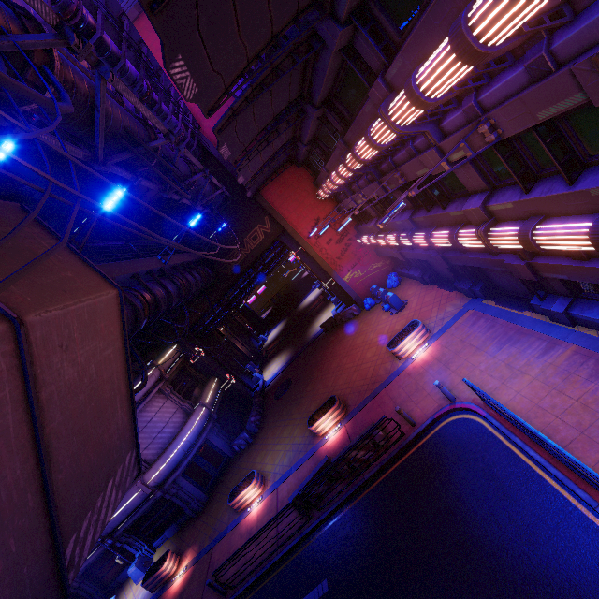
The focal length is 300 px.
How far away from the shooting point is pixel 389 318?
2038 centimetres

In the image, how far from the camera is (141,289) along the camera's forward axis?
1260cm

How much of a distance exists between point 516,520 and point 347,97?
1461cm

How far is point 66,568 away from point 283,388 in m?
20.5

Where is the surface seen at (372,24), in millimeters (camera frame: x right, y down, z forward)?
(1885, -7047, 7684)

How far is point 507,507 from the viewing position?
26.3 ft

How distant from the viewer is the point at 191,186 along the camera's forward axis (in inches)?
605

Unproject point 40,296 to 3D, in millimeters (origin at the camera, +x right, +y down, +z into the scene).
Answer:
(-4290, -54, 4965)

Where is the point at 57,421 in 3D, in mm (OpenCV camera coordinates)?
(-4042, 2041, 5004)

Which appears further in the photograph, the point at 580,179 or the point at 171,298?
the point at 171,298

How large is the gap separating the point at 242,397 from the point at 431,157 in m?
25.1

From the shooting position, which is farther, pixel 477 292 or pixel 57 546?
pixel 477 292

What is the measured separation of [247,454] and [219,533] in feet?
16.7

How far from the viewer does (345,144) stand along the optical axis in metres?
13.1

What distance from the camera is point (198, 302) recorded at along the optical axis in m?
25.8

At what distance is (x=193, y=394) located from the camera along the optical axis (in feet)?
80.3

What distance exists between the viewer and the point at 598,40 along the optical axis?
446 cm

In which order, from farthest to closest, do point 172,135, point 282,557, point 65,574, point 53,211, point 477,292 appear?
point 53,211 → point 477,292 → point 282,557 → point 172,135 → point 65,574

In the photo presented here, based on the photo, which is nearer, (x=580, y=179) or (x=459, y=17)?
(x=459, y=17)

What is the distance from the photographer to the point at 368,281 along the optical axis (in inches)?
973

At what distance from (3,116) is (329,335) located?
995 inches

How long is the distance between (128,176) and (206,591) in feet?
60.5

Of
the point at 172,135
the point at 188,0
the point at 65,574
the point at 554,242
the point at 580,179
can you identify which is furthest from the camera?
the point at 172,135
